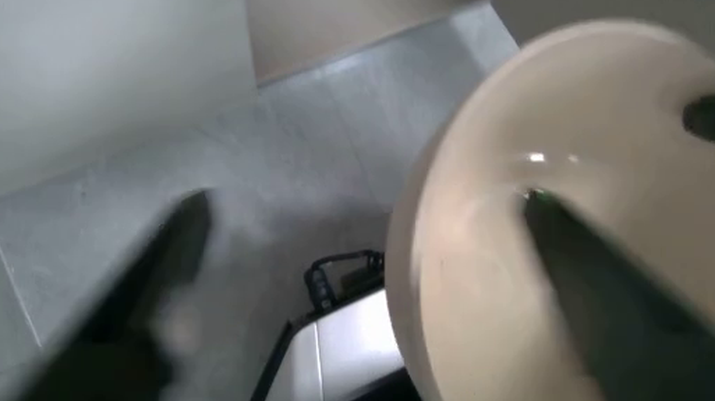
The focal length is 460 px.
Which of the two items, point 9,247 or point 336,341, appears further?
point 9,247

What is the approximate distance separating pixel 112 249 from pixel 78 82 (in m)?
0.37

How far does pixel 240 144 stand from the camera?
0.69 meters

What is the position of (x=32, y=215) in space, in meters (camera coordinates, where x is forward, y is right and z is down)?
(0.631, -0.475, 0.021)

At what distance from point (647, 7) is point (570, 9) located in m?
0.09

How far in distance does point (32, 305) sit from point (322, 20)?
57.0 centimetres

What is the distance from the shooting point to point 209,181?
68.1 cm

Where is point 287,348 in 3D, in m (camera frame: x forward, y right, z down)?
(0.466, -0.074, 0.157)

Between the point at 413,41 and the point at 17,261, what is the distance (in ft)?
2.23

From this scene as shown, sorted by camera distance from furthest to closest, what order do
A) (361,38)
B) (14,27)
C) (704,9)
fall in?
(361,38) > (704,9) > (14,27)

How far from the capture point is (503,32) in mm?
760

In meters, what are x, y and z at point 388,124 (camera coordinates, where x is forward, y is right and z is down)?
(0.725, 0.047, -0.120)

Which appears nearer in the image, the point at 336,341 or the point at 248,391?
the point at 336,341

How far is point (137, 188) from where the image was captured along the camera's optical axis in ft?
2.17

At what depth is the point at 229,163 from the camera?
68.8 centimetres

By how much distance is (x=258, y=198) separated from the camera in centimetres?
69.4

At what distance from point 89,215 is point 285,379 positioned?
0.41 meters

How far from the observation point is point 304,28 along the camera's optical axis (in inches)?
22.01

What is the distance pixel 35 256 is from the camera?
0.63m

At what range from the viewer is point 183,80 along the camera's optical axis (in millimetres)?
429

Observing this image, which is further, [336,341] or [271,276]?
[271,276]

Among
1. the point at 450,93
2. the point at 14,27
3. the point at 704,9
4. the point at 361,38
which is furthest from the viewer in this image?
the point at 450,93

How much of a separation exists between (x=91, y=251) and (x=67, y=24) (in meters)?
0.47
